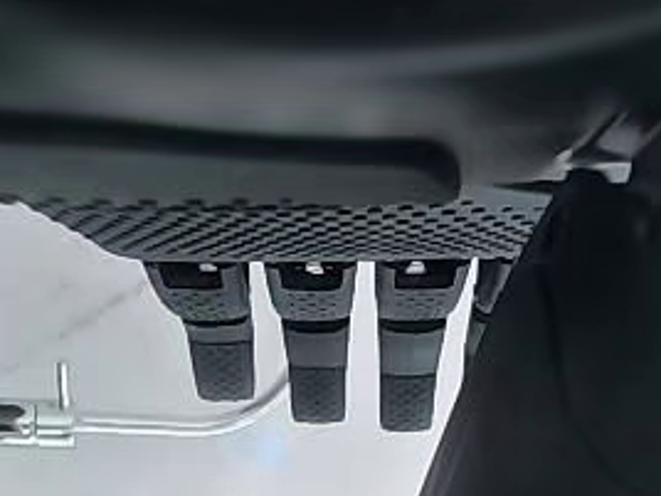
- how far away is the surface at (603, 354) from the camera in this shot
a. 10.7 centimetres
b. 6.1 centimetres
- b.
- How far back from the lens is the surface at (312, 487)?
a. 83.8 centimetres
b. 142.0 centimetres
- a.
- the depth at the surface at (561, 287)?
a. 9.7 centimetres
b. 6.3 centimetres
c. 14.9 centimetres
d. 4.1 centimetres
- b.
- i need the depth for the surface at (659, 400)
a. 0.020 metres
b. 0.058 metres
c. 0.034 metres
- b.
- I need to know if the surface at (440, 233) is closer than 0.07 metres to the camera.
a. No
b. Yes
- a.
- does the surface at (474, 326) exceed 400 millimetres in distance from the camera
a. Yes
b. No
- b.
